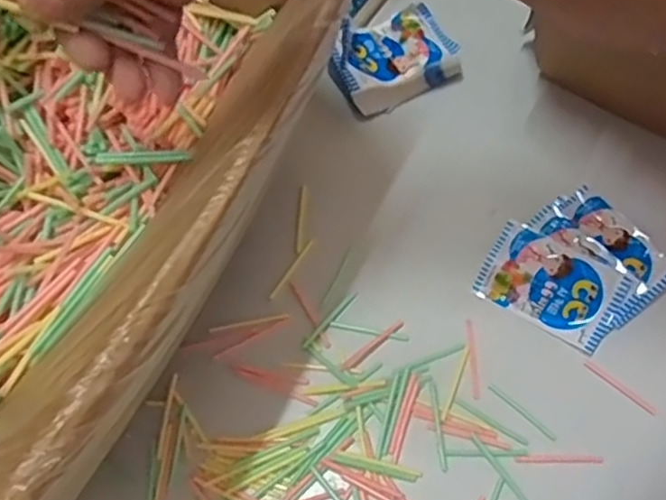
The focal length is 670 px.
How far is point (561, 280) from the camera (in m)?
0.502
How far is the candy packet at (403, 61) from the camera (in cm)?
58.8
